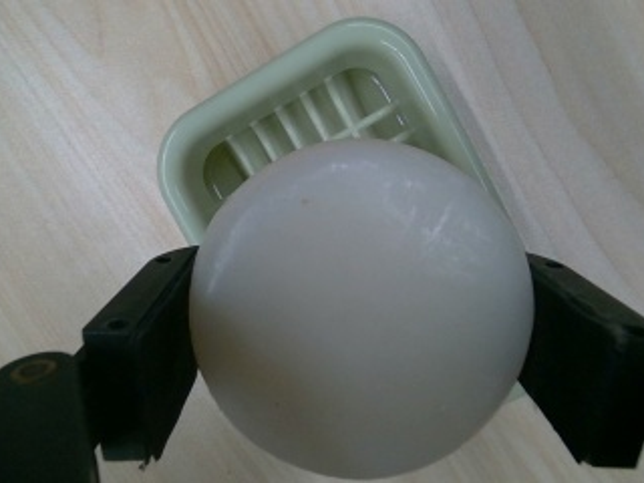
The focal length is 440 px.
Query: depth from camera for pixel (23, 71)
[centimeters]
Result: about 15.2 centimeters
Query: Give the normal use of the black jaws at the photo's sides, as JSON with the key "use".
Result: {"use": "gripping and holding objects"}
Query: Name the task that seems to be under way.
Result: Gripping a round white object
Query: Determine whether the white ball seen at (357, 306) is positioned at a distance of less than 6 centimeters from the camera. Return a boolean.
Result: false
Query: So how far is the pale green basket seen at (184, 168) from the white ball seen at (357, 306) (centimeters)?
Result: about 7.6 centimeters
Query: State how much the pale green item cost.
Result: Can't tell from the photo.
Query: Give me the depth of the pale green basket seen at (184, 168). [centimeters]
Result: about 12.6 centimeters
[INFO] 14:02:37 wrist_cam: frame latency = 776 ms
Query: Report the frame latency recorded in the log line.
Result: The recorded frame latency is 776 ms.
